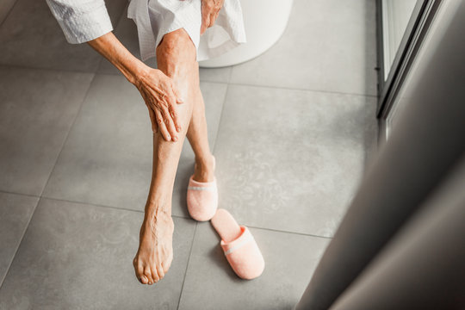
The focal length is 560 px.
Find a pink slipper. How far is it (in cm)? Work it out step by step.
Location: (238, 246)
Edges: (218, 209), (257, 276)
Apparent size = sqrt((257 - 218)**2 + (276 - 209)**2) = 78 px
True size ~ 22.0 cm
Depth = focal length * true size / apparent size = 560 * 22.0 / 78 = 157.9 cm
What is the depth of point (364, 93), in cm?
185.9
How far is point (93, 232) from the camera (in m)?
1.696
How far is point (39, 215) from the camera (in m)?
1.739
